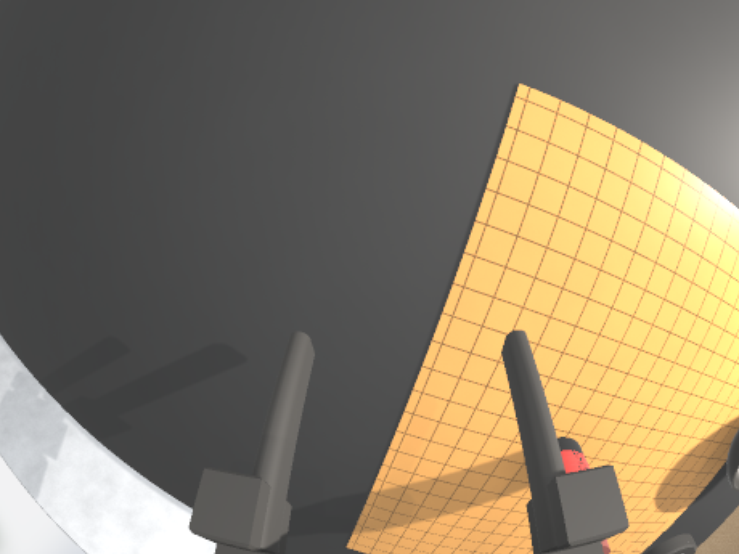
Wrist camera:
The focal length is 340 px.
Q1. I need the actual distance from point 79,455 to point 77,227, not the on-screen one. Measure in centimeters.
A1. 59 centimetres

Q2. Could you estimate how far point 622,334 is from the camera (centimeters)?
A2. 17 centimetres

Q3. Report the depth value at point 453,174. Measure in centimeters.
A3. 18 centimetres

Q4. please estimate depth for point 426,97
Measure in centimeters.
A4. 17 centimetres

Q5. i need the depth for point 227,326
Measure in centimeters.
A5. 23 centimetres

